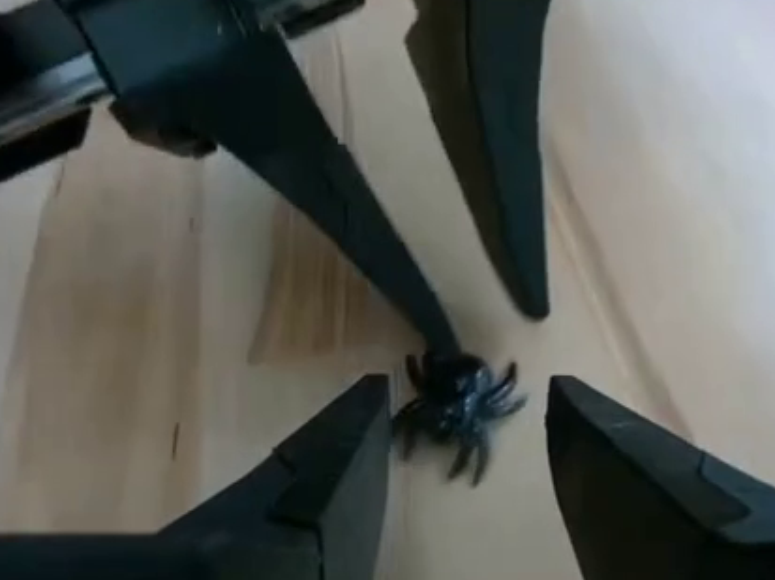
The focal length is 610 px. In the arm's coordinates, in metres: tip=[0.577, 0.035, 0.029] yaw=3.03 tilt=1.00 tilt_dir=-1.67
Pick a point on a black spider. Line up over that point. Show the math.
Black spider: pixel (462, 402)
Where the gripper would land: (475, 463)
Error right in the image ≈ -0.002 m
Error up in the image ≈ 0.013 m
Image right, in the arm's axes = (cos(yaw), sin(yaw)) = (cos(3.03), sin(3.03)) = (-0.994, 0.111)
Image up, in the arm's axes = (-sin(yaw), cos(yaw)) = (-0.111, -0.994)
Move = error right × image right + error up × image up = -0.002 × (-0.994, 0.111) + 0.013 × (-0.111, -0.994) = (0.001, -0.013) m
New position = tip + move = (0.577, 0.035) + (0.001, -0.013) = (0.578, 0.022) m
Length of the move = √(0.001² + (-0.013)²) = 0.013 m
Lined up already (within 0.02 m)? 0.013 < 0.02, so yes
